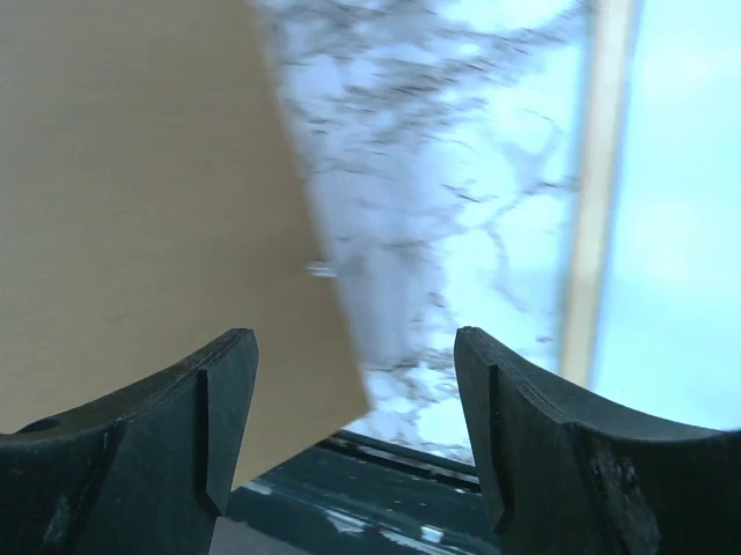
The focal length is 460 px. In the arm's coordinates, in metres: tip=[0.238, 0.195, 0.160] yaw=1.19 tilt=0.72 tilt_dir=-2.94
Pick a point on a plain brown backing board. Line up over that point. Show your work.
Plain brown backing board: at (158, 234)
Going straight down, the gripper lands at: (468, 249)
Gap right in the picture ≈ -0.097 m
Gap up in the picture ≈ 0.027 m
Picture right, in the arm's axes = (cos(yaw), sin(yaw)) = (cos(1.19), sin(1.19)) = (0.372, 0.928)
Picture up, in the arm's axes = (-sin(yaw), cos(yaw)) = (-0.928, 0.372)
Move = gap right × picture right + gap up × picture up = -0.097 × (0.372, 0.928) + 0.027 × (-0.928, 0.372) = (-0.061, -0.080) m
New position = tip + move = (0.238, 0.195) + (-0.061, -0.080) = (0.177, 0.115) m
Distance to move = √((-0.061)² + (-0.080)²) = 0.101 m
Already lined up (within 0.02 m)? 0.101 ≥ 0.02, so no
